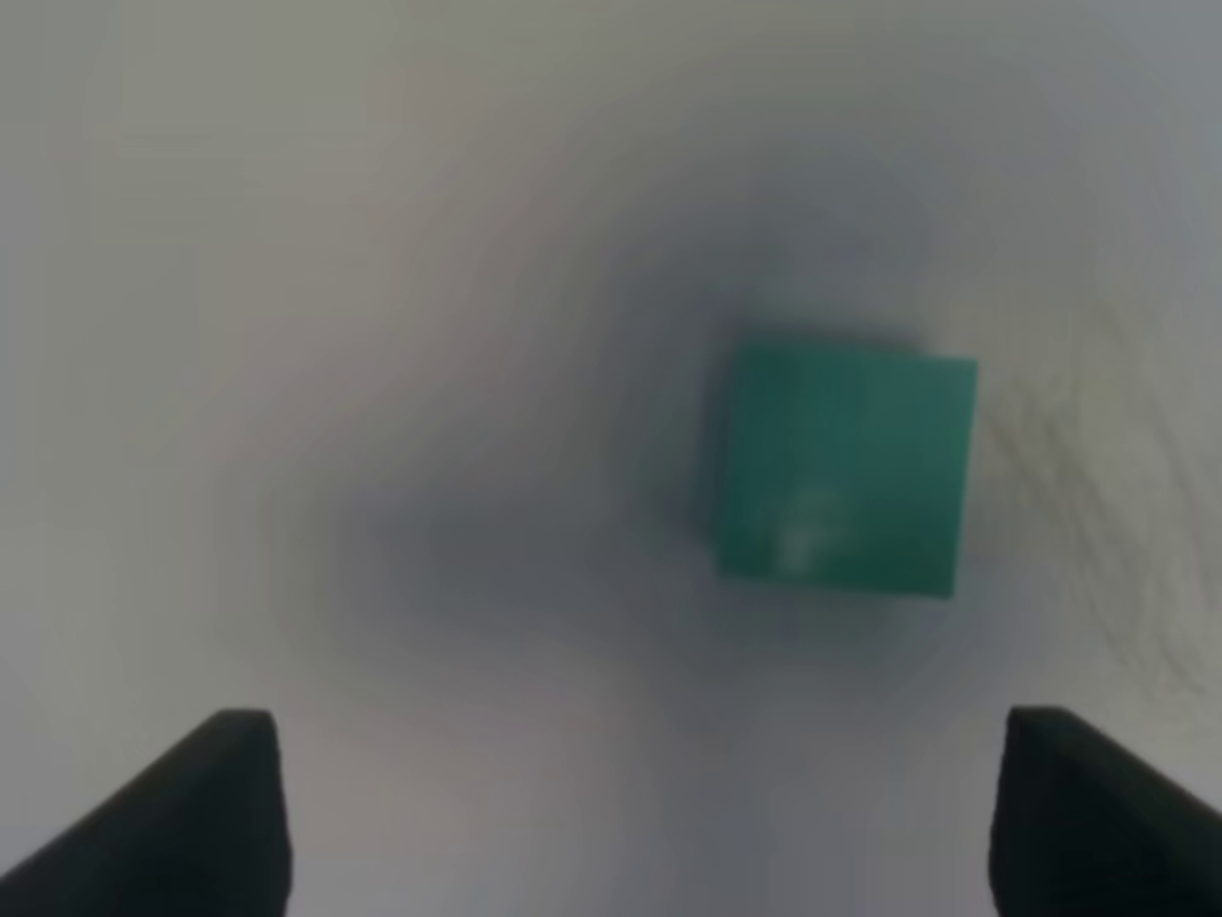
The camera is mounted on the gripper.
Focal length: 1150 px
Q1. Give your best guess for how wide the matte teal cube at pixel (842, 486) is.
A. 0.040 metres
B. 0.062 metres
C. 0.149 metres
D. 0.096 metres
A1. A

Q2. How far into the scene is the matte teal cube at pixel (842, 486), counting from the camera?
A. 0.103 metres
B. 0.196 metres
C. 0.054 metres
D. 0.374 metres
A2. B

